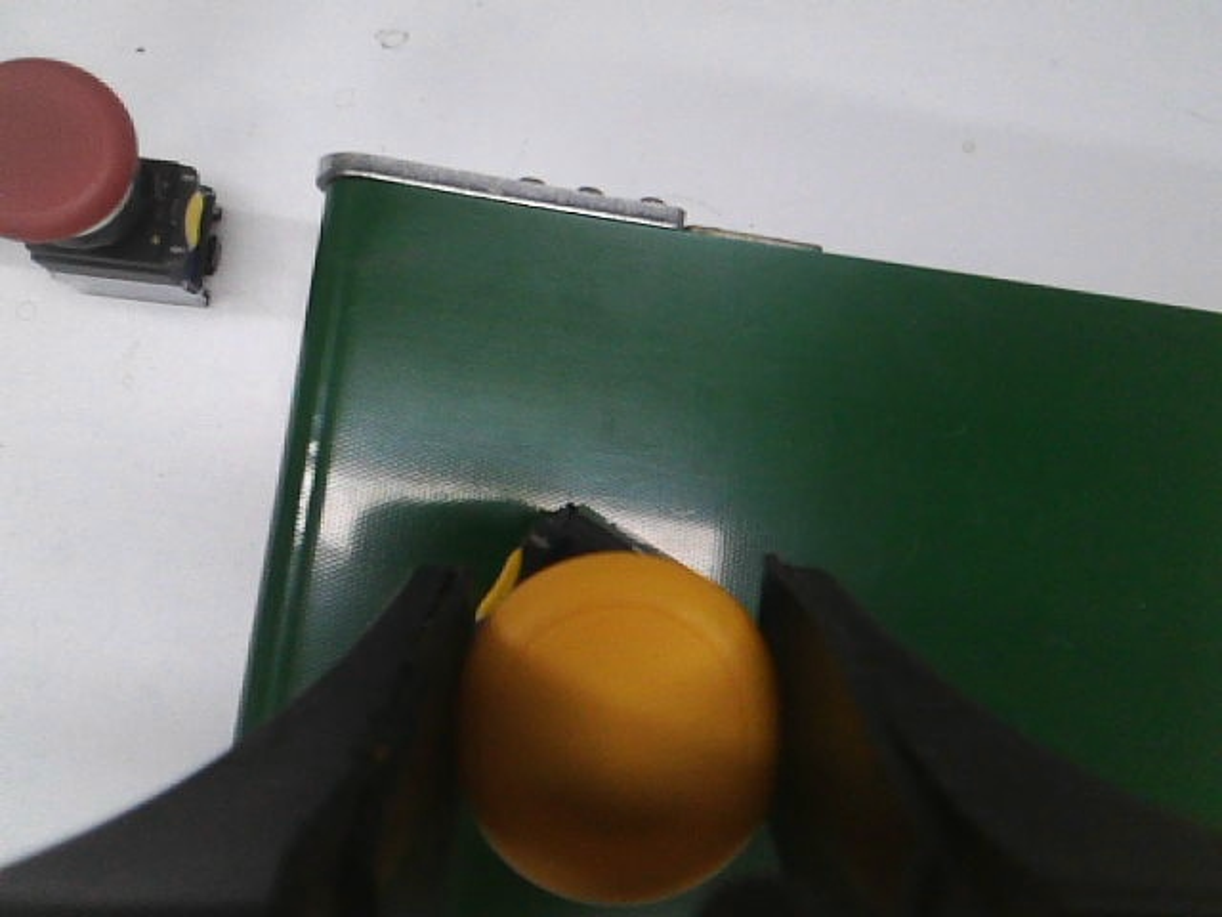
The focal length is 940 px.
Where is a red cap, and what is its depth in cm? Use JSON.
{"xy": [69, 157], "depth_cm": 19.3}
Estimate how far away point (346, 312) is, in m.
0.204
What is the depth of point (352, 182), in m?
0.208
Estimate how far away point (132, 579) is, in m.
0.255
